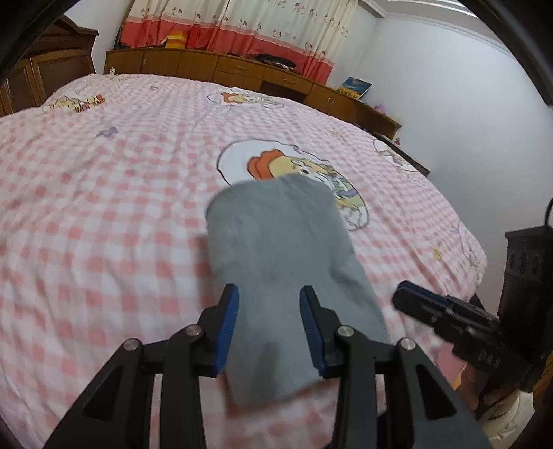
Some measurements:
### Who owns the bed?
I can't tell from the photo who owns the bed.

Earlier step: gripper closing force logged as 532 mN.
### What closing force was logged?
The logged closing force was 532 mN.

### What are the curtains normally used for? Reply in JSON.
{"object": "curtains", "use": "covering a window to block light and give privacy"}

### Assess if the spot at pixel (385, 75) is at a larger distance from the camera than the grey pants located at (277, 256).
yep

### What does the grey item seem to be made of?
It seems to be made of soft fabric.

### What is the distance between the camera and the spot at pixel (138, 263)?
roughly 16.9cm

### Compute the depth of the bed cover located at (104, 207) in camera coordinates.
roughly 20.0cm

